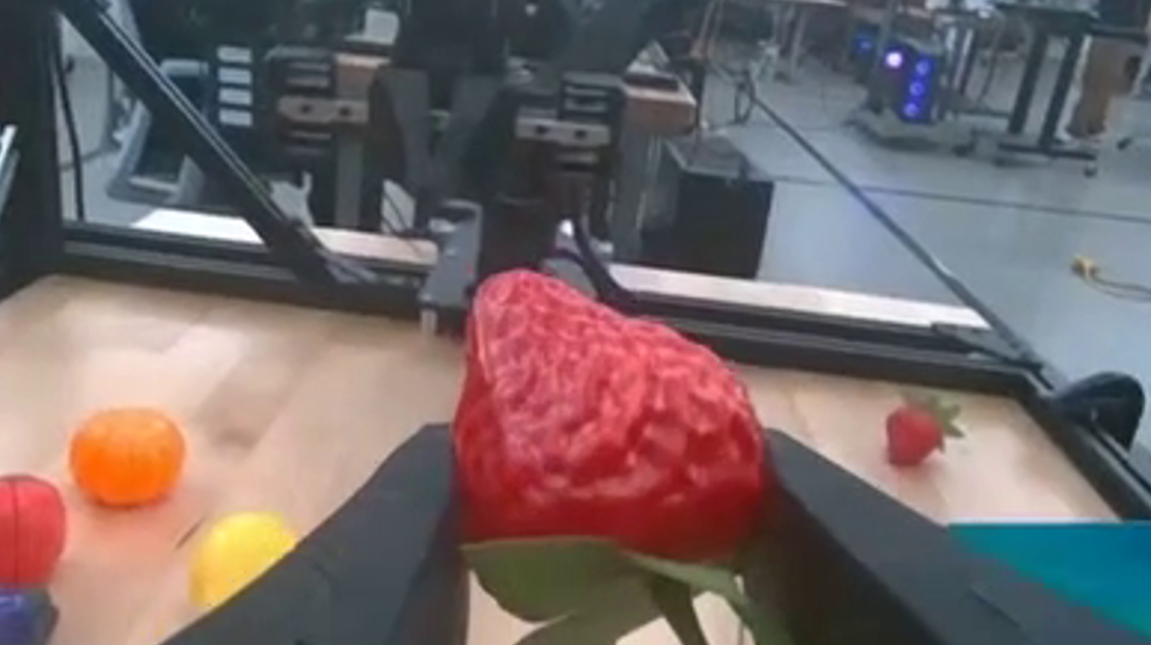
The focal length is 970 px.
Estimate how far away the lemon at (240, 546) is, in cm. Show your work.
Real size ≈ 4.2 cm
Edges: (190, 584), (278, 518)
Size in pixels = √((278 − 190)² + (584 − 518)²) = 110 px
Depth = focal length × real size / size in pixels = 970 × 4.2 / 110 = 37.0 cm
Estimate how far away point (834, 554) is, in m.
0.077
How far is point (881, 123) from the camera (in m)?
4.553
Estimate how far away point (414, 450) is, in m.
0.096
